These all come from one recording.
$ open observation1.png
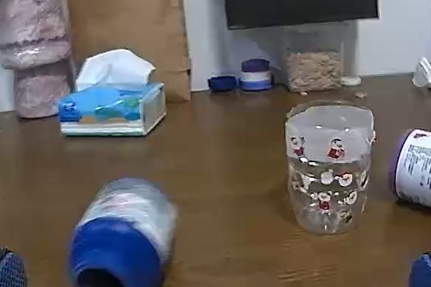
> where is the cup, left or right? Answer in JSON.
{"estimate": "right"}
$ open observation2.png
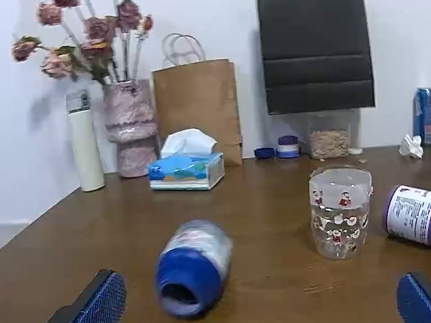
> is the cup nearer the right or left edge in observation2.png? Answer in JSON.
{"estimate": "right"}
